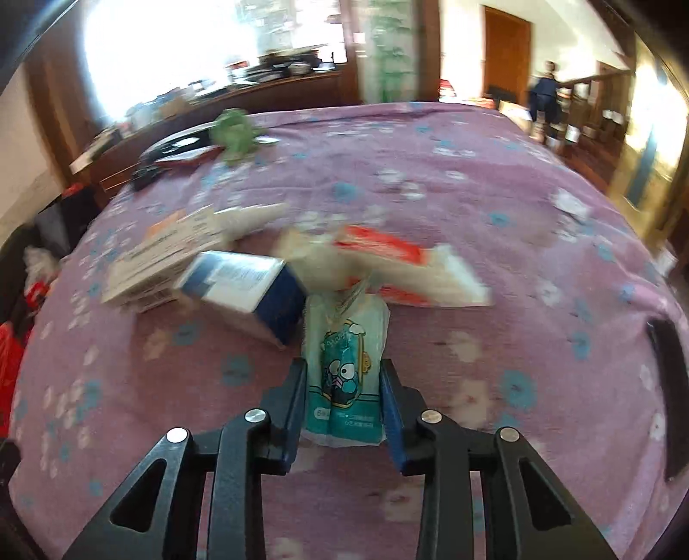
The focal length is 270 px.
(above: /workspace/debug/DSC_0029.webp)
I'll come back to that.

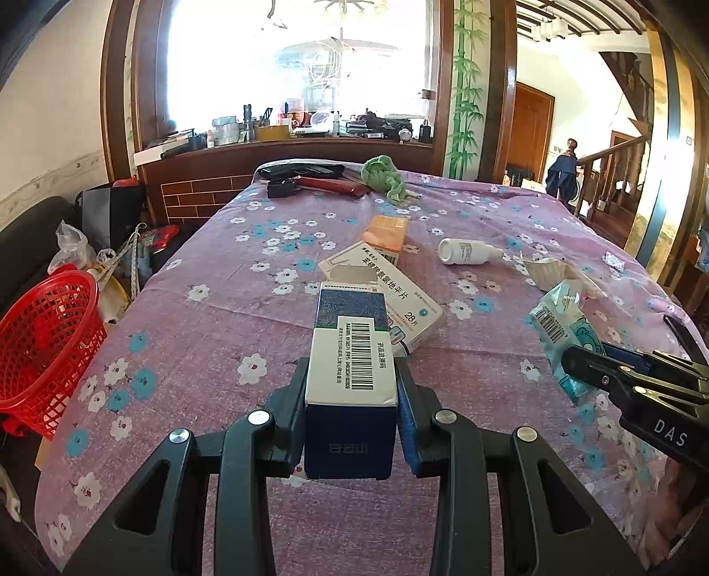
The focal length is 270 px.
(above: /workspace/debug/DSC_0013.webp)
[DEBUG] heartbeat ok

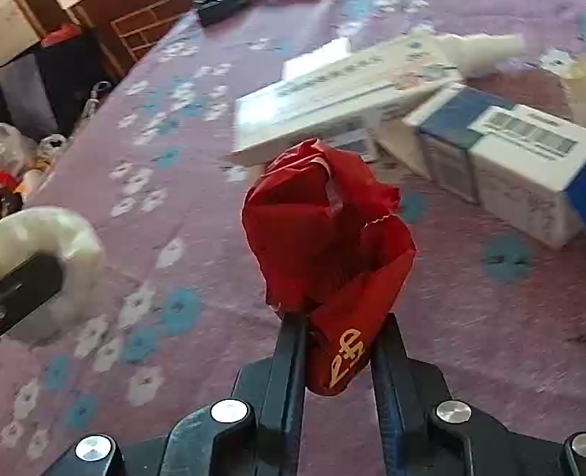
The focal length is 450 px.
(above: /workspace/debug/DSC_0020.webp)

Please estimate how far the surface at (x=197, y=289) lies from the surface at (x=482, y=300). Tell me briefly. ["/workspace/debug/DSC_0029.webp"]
approx 18.2 centimetres
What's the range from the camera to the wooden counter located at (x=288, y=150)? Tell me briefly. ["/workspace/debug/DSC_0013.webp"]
Approximately 78.8 centimetres.
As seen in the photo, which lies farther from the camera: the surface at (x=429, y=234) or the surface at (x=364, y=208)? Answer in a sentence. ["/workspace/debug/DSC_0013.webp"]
The surface at (x=364, y=208) is the more distant one.
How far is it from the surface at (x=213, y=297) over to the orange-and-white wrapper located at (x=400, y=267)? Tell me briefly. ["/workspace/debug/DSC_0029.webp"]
Looks like 10.3 centimetres.
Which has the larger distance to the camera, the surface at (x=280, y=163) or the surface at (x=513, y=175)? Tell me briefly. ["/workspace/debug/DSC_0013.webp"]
The surface at (x=513, y=175), by depth.
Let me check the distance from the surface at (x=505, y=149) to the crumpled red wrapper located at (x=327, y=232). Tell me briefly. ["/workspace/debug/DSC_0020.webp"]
About 7.8 centimetres, straight-line.
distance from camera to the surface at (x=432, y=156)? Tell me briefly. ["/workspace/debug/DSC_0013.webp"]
82.8 centimetres.
